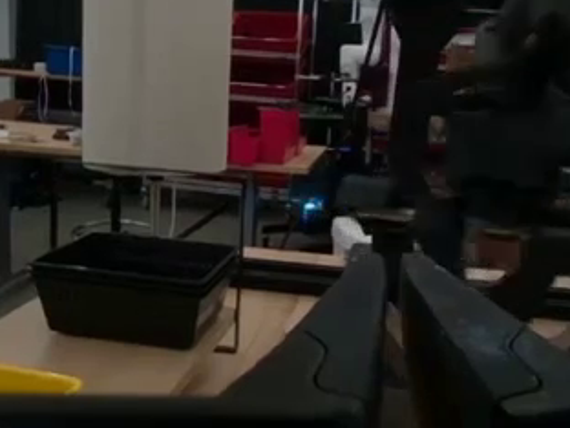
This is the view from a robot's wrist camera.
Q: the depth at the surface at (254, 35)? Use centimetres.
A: About 376.9 centimetres
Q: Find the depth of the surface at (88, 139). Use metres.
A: About 0.654 metres
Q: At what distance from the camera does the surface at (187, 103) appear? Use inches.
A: About 25.2 inches
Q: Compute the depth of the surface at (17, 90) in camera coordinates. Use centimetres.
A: About 385.3 centimetres
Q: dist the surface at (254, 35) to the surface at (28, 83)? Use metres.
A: About 1.462 metres
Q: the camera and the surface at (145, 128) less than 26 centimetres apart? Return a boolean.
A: False
